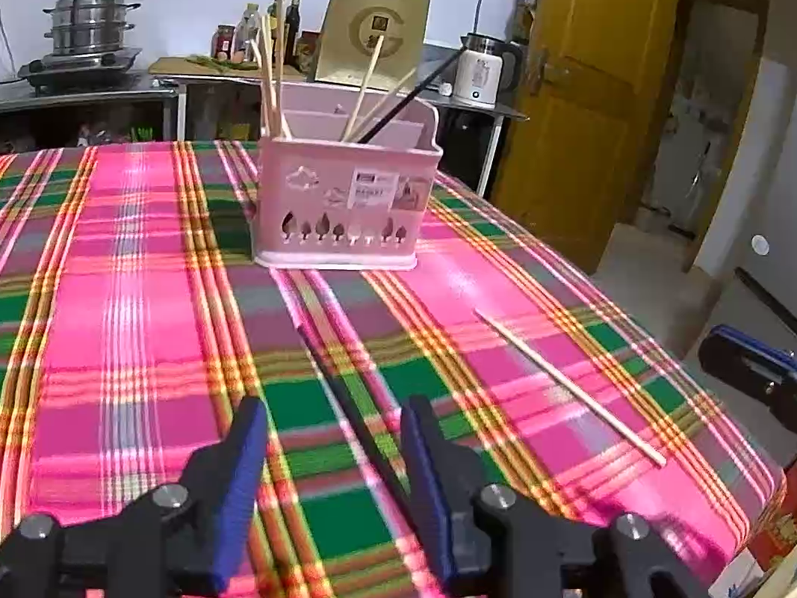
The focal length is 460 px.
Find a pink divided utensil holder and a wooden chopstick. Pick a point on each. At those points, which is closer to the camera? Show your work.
Pink divided utensil holder: at (335, 205), depth: about 36.5 cm
Wooden chopstick: at (605, 415), depth: about 27.6 cm
Comparison: 27.6 < 36.5
Closer to the camera: wooden chopstick
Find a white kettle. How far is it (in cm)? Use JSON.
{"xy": [480, 67], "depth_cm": 126.1}
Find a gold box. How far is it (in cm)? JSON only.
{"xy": [360, 13], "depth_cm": 110.5}
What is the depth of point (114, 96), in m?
1.021
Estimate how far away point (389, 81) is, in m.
1.245
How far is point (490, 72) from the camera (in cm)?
126.4
